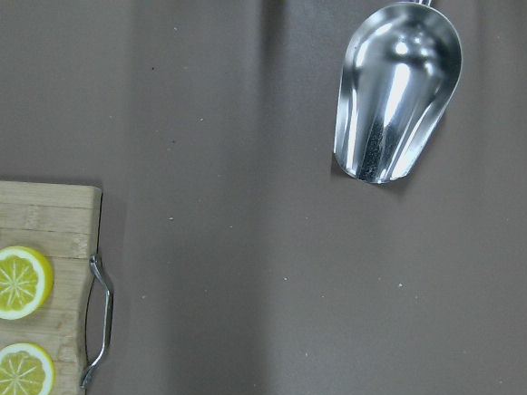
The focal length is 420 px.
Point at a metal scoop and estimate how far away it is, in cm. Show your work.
Position in the image: (402, 67)
Endpoints: (341, 81), (449, 99)
Apparent size = √((449 − 341)² + (99 − 81)²) = 109 px
True size ≈ 9.2 cm
Depth = focal length × true size / apparent size = 420 × 9.2 / 109 = 35.4 cm
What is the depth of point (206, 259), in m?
0.382
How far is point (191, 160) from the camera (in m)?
0.387
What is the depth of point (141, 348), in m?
0.378
